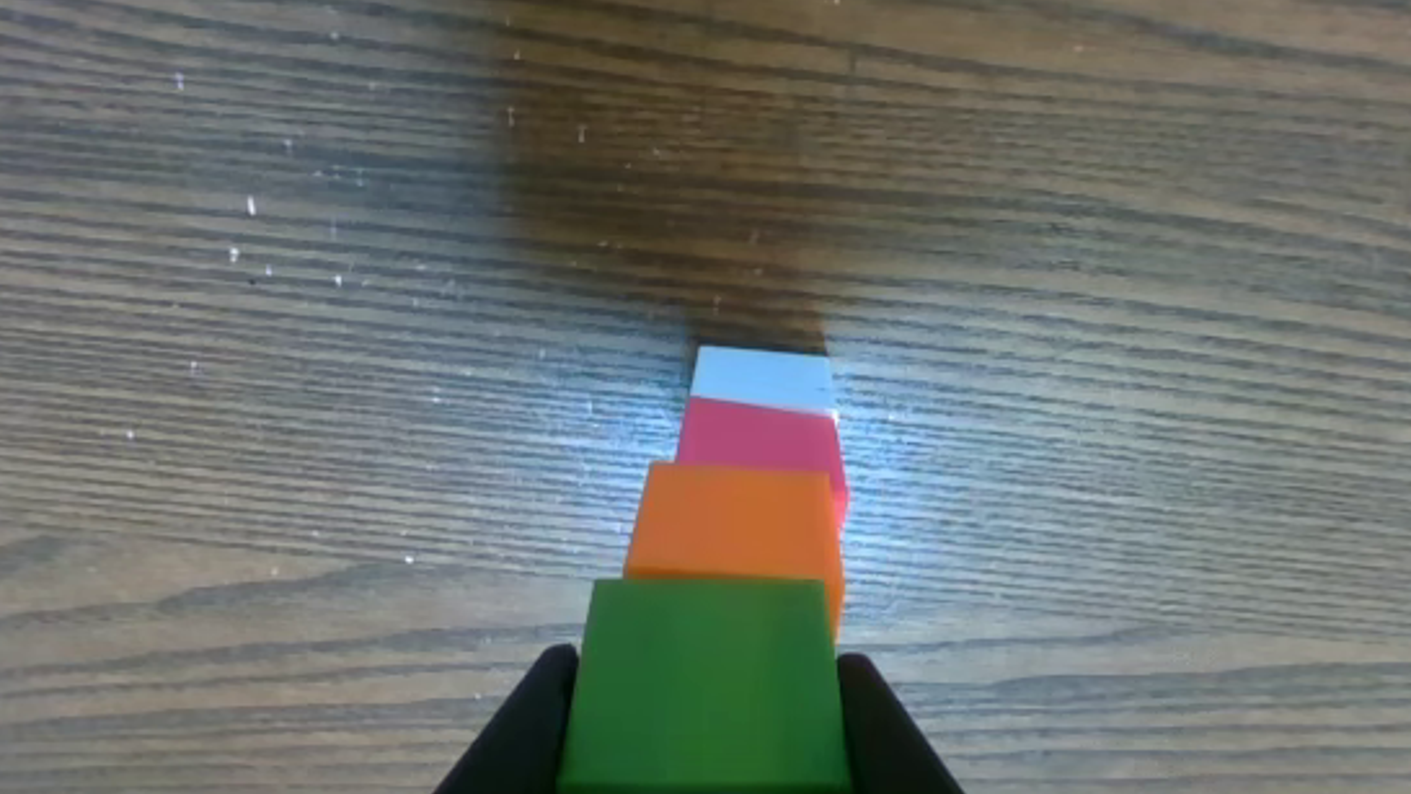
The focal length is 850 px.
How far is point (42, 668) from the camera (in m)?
0.212
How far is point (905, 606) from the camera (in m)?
0.193
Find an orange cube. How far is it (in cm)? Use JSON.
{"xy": [735, 521], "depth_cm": 11.0}
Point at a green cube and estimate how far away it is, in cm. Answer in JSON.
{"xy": [706, 748], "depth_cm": 8.0}
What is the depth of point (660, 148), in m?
0.152
